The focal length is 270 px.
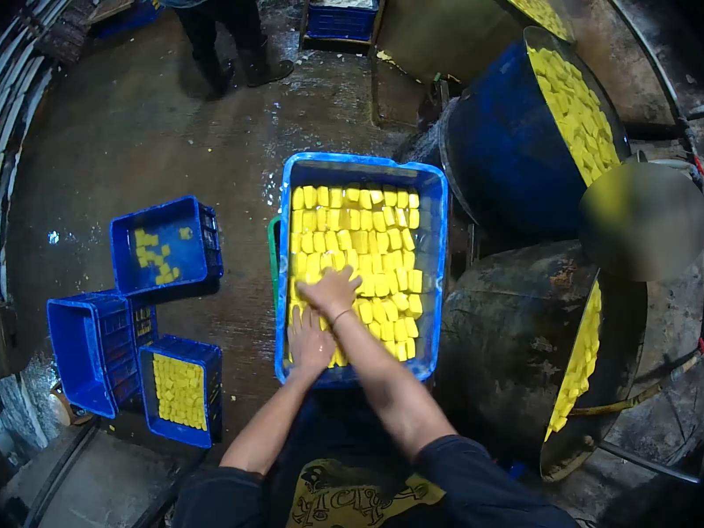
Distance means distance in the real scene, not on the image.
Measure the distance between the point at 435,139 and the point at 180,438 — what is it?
5.514 feet

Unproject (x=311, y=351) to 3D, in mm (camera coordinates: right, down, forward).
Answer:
(-78, 168, 499)

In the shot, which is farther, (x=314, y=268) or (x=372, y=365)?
(x=314, y=268)

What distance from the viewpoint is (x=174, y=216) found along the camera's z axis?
1.064 m

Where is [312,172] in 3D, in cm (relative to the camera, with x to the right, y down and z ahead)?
(-8.9, -21.3, 60.2)

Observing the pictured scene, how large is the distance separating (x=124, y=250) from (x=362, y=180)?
1.166 meters

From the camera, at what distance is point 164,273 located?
1072mm

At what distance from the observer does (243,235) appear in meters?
1.244

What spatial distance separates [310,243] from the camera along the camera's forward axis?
628mm

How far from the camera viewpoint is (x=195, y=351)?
1087 millimetres

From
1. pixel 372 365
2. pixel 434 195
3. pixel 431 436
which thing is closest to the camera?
pixel 431 436

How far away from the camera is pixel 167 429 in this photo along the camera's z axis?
94.0cm

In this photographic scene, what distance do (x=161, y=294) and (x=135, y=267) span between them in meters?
0.206

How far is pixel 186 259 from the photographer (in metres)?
1.085

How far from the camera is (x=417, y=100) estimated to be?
1.238 meters

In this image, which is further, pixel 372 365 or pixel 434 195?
pixel 434 195

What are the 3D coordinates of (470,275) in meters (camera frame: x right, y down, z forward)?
(0.341, 0.033, 0.730)

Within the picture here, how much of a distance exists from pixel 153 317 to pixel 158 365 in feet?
0.826

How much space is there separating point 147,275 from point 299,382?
109.0cm

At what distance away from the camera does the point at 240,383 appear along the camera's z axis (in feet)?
4.039

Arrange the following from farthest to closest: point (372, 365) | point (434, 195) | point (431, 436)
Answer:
point (434, 195) → point (372, 365) → point (431, 436)

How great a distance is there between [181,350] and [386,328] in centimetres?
98.9
